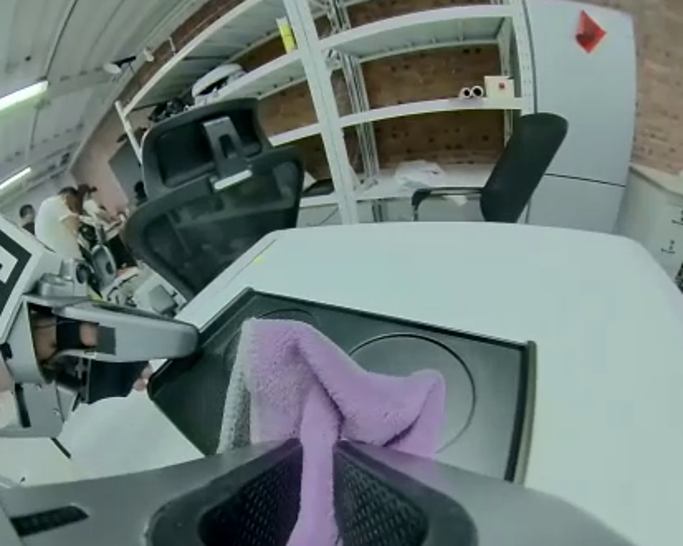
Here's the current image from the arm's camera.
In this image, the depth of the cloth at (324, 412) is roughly 10 centimeters.
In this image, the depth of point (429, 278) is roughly 34 centimeters.
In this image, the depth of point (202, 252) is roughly 60 centimeters.
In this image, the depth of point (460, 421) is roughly 11 centimeters.
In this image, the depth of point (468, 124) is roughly 160 centimeters.
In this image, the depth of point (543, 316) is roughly 25 centimeters.
